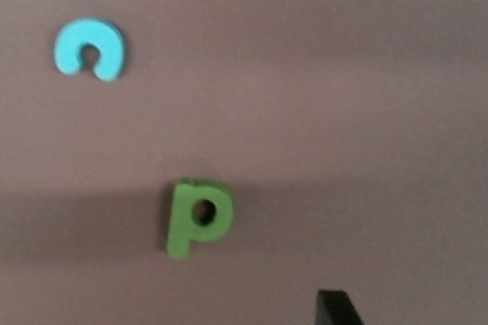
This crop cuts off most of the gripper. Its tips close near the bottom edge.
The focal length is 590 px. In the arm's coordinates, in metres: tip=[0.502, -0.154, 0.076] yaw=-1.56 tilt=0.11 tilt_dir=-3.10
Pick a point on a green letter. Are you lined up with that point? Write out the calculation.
Green letter: pixel (197, 215)
Spot straight below the gripper: (161, 209)
Gap right in the image: about 0.014 m
Gap up in the image: about -0.002 m
Image right, in the arm's axes = (cos(yaw), sin(yaw)) = (cos(-1.56), sin(-1.56)) = (0.011, -1.000)
Image up, in the arm's axes = (-sin(yaw), cos(yaw)) = (1.000, 0.011)
Move = gap right * image right + gap up * image up = 0.014 * (0.011, -1.000) + (-0.002) * (1.000, 0.011) = (-0.002, -0.014) m
Goal = tip + move = (0.502, -0.154) + (-0.002, -0.014) = (0.500, -0.168) m
Distance to move = sqrt((-0.002)^2 + (-0.014)^2) = 0.014 m
Lined up (within 0.02 m)? 0.014 < 0.02, so yes
